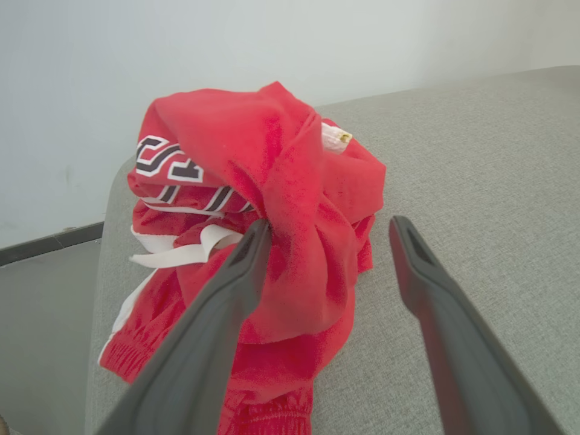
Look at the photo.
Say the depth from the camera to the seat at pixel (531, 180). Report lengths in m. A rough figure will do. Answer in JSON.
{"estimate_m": 0.31}
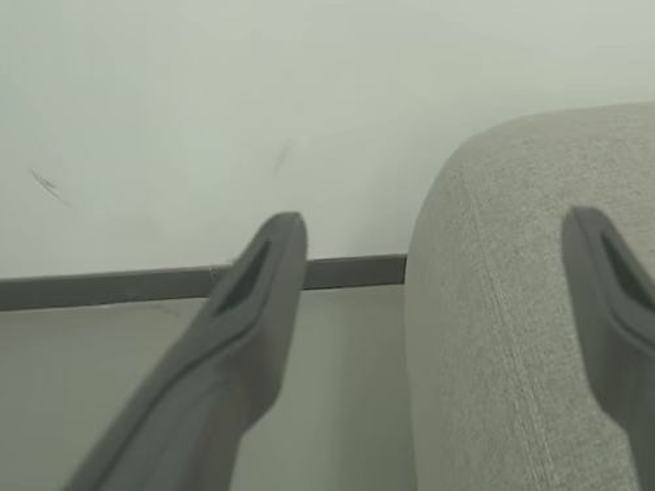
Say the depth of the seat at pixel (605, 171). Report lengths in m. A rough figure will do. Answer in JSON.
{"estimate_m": 0.37}
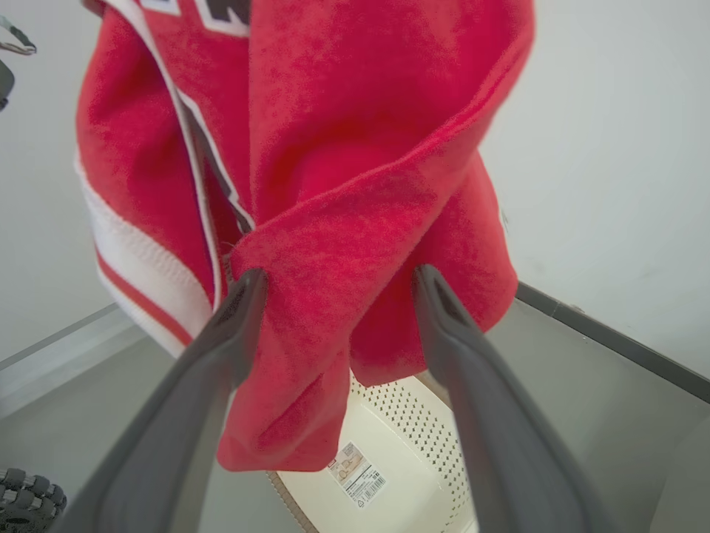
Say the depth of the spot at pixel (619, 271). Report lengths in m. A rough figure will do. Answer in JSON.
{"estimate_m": 0.71}
